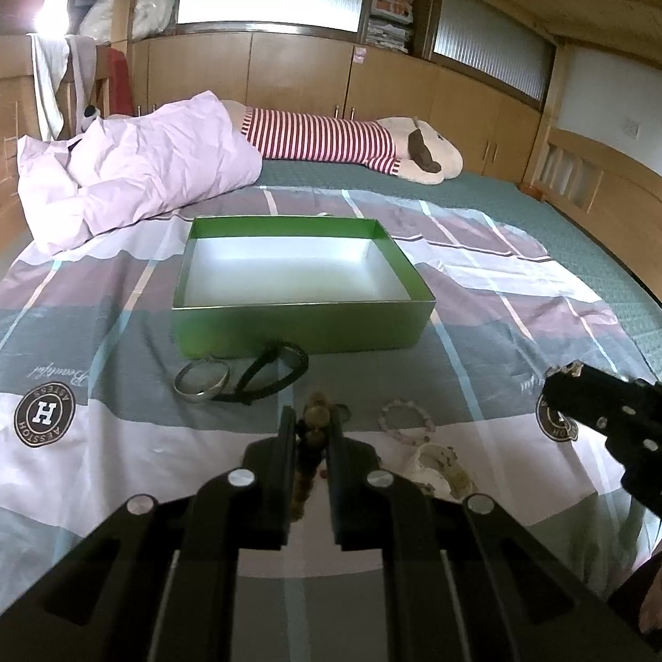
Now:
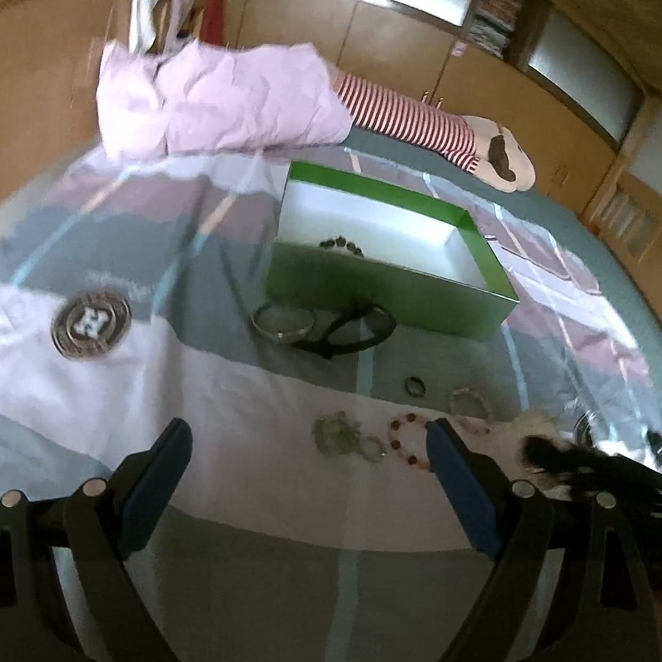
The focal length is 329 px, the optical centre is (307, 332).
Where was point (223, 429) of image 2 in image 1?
[161, 487]
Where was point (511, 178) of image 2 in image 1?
[436, 169]
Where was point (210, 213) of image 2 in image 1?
[132, 288]
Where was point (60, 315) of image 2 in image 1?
[19, 411]
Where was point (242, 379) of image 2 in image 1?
[171, 440]
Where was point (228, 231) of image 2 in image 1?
[148, 302]
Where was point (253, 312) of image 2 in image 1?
[175, 377]
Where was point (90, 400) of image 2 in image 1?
[53, 480]
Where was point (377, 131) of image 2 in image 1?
[294, 158]
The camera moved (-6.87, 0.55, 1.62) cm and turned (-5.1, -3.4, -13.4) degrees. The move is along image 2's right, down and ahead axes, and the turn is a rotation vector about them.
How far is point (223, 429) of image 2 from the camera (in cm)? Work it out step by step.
Match in image 1: (161, 487)
Lens distortion: too large to triangulate
Depth: about 23.0 cm
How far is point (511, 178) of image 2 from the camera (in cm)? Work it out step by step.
Match in image 1: (436, 169)
Lens distortion: too large to triangulate
Depth: about 84.4 cm
